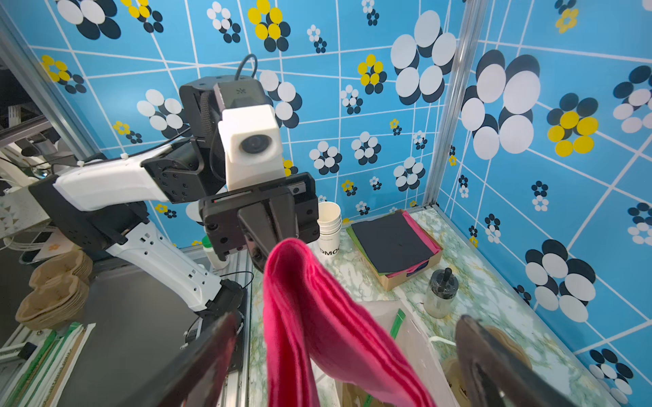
What depth would a depth sensor at the camera report for pixel (237,63)? Answer in mm.
about 543 mm
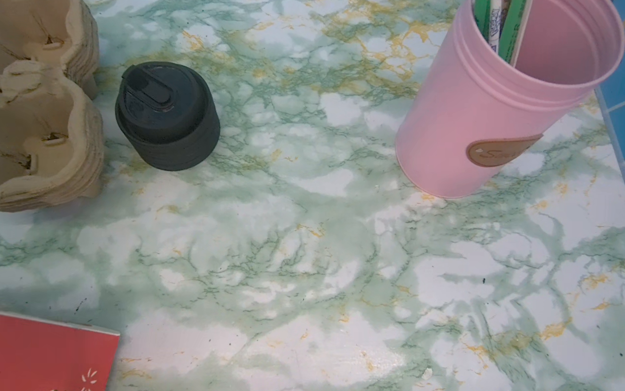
What depth would a depth sensor at the camera report for pixel (274,66)? Answer in mm.
about 396 mm
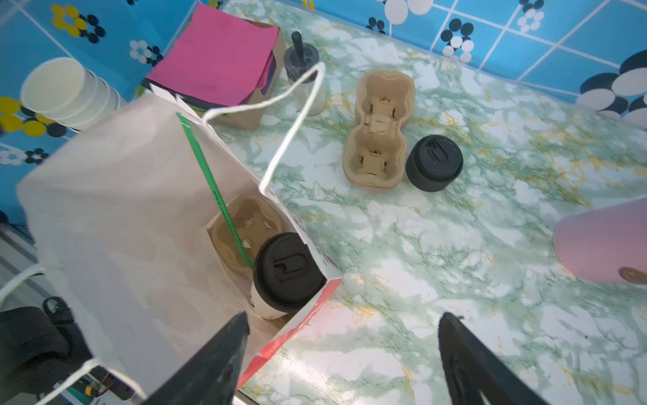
What depth would a depth sensor at the camera report for pixel (92,205)? Answer in mm.
about 202 mm
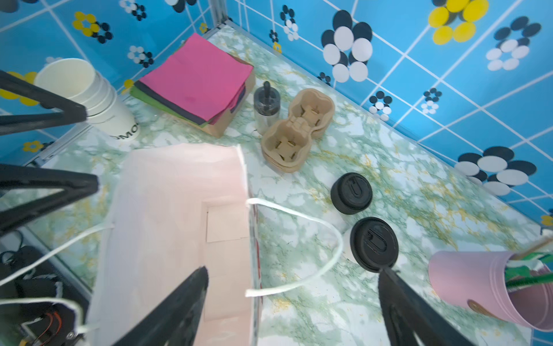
What depth would a depth sensor at the camera report for pixel (131,31)? Answer in mm.
about 511 mm
